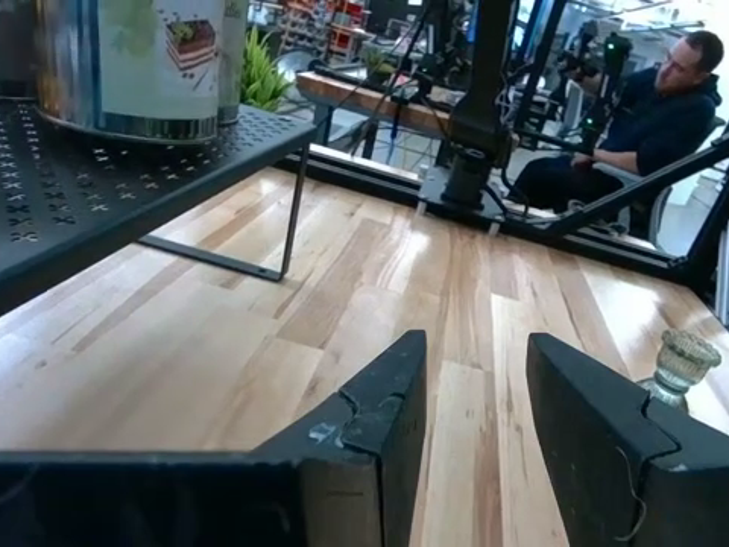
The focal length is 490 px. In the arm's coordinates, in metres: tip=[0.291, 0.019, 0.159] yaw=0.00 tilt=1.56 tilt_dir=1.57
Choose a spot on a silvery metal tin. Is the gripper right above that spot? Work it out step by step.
Silvery metal tin: pixel (126, 50)
Where the gripper would land: below the picture
Gap right in the picture ≈ -0.174 m
Gap up in the picture ≈ 0.157 m
Picture right, in the arm's axes = (cos(yaw), sin(yaw)) = (cos(0.00), sin(0.00)) = (1.000, 0.000)
Picture up, in the arm's axes = (-sin(yaw), cos(yaw)) = (0.000, 1.000)
Move = gap right × picture right + gap up × picture up = -0.174 × (1.000, 0.000) + 0.157 × (0.000, 1.000) = (-0.174, 0.157) m
Target = tip + move = (0.291, 0.019) + (-0.174, 0.157) = (0.117, 0.176) m
Distance to move = √((-0.174)² + 0.157²) = 0.234 m
Lined up (within 0.02 m)? 0.234 ≥ 0.02, so no
